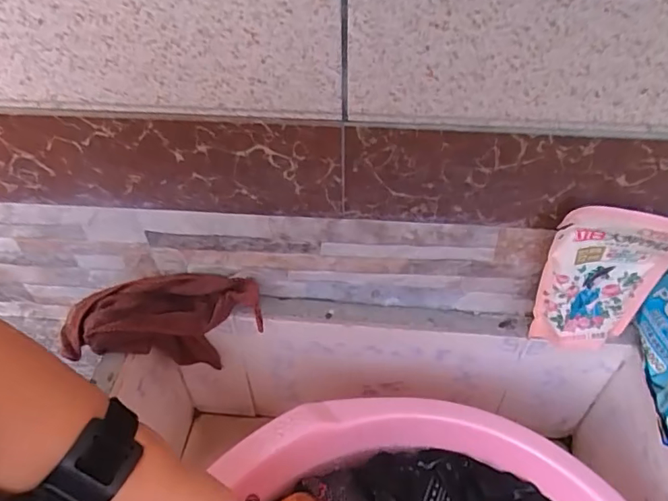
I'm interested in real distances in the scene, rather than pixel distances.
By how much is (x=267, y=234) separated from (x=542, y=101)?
0.869 feet

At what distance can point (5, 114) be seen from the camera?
41.2 centimetres

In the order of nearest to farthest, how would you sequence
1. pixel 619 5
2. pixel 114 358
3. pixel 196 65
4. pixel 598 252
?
pixel 619 5
pixel 196 65
pixel 598 252
pixel 114 358

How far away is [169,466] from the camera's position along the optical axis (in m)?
0.309

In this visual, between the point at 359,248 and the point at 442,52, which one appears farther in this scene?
the point at 359,248

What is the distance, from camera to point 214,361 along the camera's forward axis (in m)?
0.564

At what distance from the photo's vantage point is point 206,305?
521 mm

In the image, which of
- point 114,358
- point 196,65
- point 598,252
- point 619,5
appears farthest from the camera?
point 114,358

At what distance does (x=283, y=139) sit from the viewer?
400mm

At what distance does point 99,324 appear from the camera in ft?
1.603

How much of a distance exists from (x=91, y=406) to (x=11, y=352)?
5.4cm

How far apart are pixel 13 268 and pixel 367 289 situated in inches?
15.00

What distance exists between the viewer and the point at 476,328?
505 mm

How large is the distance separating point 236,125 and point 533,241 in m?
0.281

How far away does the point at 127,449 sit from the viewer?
0.981 feet

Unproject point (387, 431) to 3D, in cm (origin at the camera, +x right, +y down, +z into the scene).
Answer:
(5.0, 16.5, 45.4)

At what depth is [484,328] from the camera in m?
0.507

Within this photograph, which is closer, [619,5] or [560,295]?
[619,5]

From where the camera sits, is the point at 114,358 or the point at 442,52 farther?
the point at 114,358

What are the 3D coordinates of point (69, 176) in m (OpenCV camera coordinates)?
(-0.235, -0.066, 0.452)

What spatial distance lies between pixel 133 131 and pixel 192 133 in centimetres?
4.9

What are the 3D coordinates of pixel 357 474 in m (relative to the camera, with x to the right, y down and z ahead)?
(0.022, 0.205, 0.454)

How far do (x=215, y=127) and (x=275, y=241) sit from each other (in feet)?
0.426
